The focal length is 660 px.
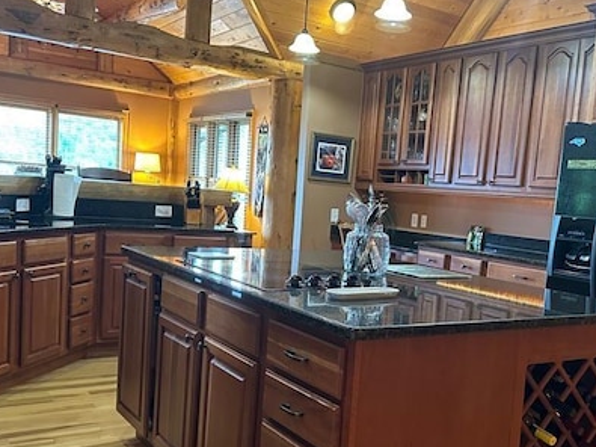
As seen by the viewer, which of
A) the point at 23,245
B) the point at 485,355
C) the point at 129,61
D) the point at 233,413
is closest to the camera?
the point at 485,355

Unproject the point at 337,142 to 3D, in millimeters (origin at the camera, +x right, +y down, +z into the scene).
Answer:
(368, -736, 6152)

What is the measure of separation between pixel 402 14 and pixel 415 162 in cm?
177

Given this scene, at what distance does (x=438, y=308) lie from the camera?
78.5 inches

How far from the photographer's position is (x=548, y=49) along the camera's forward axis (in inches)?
178

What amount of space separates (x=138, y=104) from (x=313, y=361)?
9456 mm

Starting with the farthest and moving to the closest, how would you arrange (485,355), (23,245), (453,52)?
(453,52) → (23,245) → (485,355)

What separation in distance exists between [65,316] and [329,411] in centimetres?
305

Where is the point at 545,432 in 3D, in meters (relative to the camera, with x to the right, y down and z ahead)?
(0.79, 0.67, 2.04)

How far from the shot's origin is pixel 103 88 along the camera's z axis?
33.7 ft

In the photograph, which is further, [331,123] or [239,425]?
[331,123]

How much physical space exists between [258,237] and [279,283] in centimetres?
568

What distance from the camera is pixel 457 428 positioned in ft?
6.01

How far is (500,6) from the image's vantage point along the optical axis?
5777 mm

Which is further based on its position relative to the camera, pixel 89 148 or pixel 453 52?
pixel 89 148

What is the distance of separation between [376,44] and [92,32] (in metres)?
2.44

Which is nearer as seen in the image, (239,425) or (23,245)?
(239,425)

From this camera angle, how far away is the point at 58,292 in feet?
13.9

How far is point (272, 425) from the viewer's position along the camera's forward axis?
6.51 feet

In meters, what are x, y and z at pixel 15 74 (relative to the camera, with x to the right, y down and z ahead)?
(-3.86, -2.03, 9.65)

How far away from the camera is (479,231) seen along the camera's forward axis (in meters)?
5.34

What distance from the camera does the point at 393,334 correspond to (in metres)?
1.67

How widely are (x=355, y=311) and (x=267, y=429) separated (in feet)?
1.56
